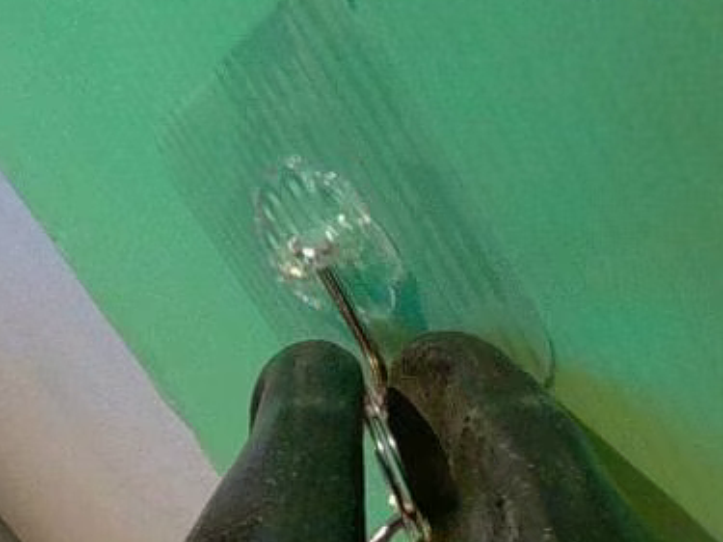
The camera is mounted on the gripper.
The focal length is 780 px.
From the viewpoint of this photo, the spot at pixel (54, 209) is 18.5 cm away.
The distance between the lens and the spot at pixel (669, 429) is 9.3 cm.
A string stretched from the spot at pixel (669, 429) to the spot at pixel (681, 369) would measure 0.9 cm.
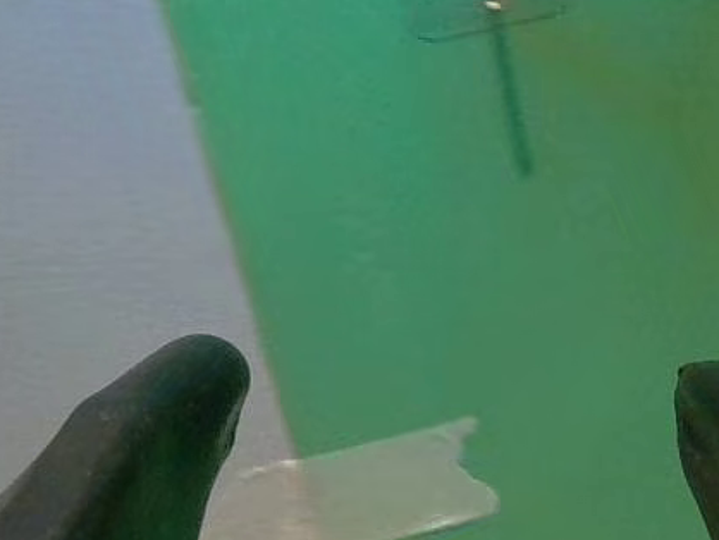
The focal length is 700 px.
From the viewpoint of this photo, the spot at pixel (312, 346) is 25.5 cm away.
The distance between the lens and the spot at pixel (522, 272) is 24.5 cm.
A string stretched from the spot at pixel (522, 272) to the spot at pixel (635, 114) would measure 6.4 cm.
